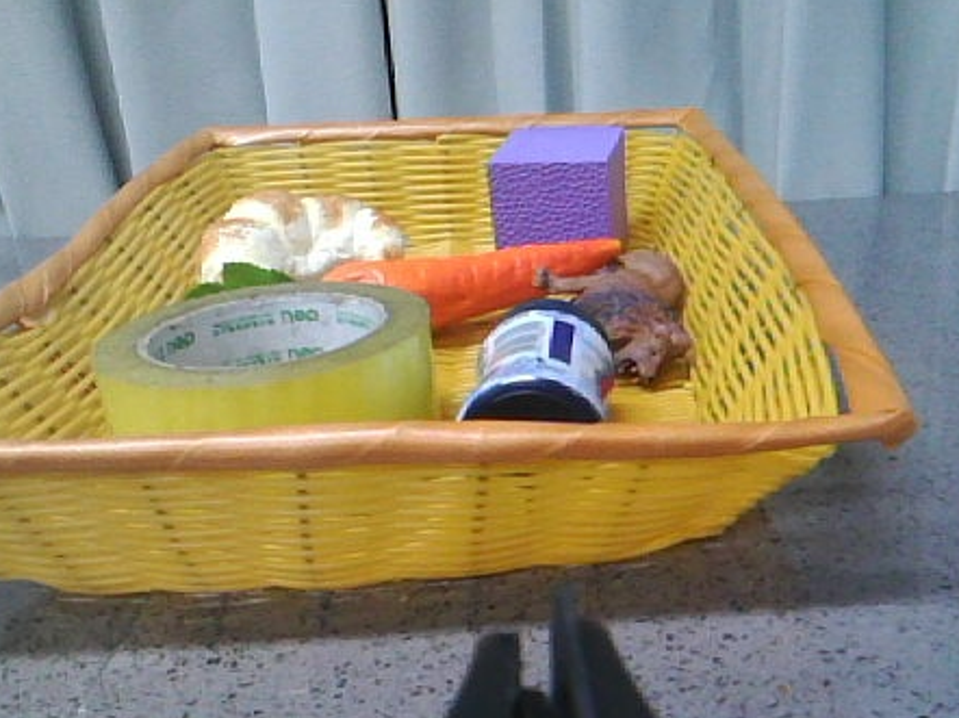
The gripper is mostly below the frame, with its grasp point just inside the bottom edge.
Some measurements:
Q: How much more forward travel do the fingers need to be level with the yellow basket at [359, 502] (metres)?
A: 0.148 m
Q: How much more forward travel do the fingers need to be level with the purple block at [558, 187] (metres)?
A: 0.418 m
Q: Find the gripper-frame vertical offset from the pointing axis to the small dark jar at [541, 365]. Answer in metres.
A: Down 0.028 m
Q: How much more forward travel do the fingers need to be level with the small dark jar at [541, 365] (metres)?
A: 0.210 m
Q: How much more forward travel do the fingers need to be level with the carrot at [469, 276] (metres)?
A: 0.363 m
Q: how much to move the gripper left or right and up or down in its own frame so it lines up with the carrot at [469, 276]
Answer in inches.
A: Left 1.2 in; down 1.4 in
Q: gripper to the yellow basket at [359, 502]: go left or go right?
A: Left
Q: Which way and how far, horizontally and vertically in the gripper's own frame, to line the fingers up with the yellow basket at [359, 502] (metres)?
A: Left 0.046 m; down 0.044 m
